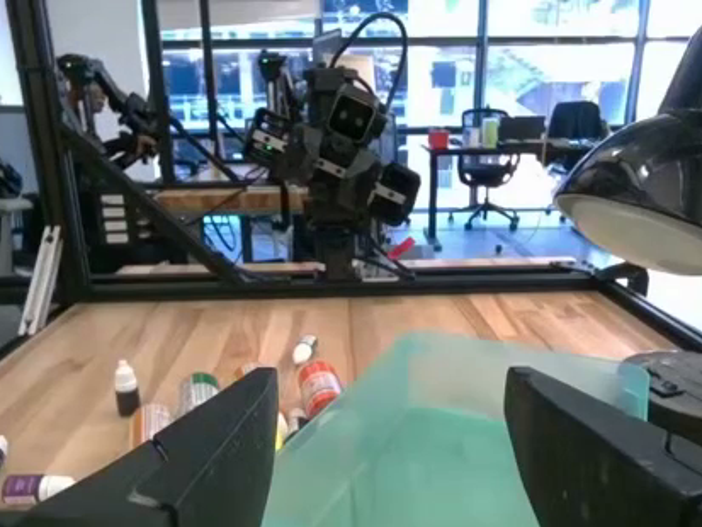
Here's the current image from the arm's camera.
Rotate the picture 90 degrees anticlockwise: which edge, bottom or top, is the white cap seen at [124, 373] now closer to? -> Bottom.
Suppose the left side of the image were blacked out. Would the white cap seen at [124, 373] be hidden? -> Yes.
